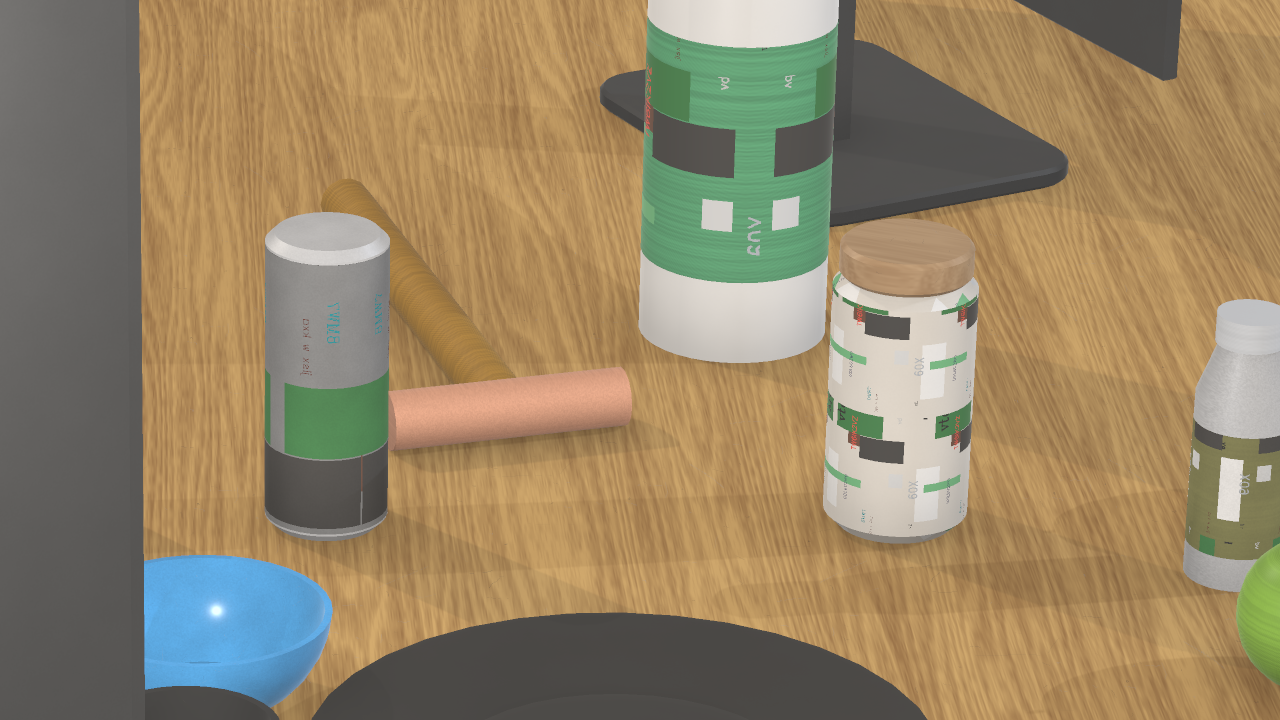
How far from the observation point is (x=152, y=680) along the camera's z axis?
86.19 inches

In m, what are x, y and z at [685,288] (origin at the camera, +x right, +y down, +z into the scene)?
(0.021, -0.033, 2.580)

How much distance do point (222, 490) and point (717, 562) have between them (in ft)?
0.737

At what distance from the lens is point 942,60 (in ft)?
9.779

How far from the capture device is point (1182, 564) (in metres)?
2.394

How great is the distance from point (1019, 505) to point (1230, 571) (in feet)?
0.391

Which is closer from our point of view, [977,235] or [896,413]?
[896,413]

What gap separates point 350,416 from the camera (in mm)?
2368

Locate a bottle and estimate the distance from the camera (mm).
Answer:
[1235,449], 2345 mm

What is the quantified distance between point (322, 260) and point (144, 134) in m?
0.524

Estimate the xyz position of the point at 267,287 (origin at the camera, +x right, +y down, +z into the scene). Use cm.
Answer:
(-15.8, -3.1, 236.1)

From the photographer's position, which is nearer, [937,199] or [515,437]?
[515,437]

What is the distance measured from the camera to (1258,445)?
2.344 m

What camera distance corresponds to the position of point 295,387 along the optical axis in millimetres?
2364

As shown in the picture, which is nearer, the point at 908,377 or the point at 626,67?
the point at 908,377

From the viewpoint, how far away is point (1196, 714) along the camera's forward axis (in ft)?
7.416

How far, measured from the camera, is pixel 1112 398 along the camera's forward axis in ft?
8.400

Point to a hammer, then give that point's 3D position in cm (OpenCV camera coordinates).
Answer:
(473, 362), at (-7.5, 0.1, 251.8)

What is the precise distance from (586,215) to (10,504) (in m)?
0.923
